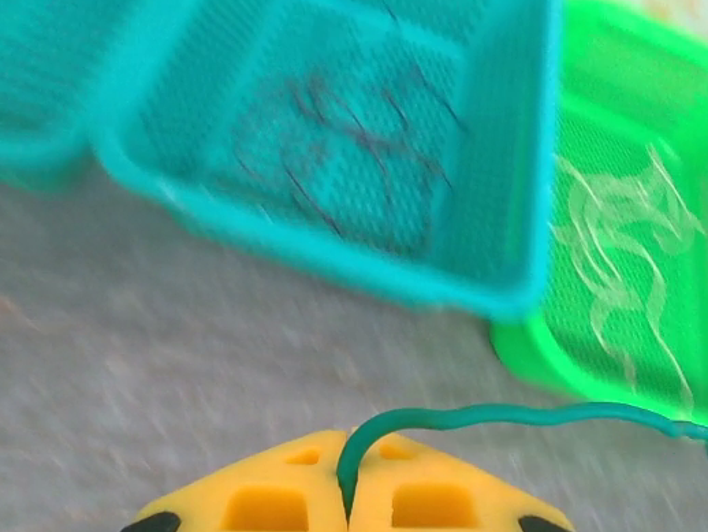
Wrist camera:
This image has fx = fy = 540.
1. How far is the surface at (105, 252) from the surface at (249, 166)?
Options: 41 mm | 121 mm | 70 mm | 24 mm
121 mm
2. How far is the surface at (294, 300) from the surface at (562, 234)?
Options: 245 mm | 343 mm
245 mm
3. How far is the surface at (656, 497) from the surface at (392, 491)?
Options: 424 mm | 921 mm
424 mm
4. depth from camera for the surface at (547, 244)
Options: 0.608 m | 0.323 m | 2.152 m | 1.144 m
0.323 m
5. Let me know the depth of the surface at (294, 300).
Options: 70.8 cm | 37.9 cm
37.9 cm
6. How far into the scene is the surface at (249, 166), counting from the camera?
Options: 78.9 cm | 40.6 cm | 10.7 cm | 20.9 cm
40.6 cm
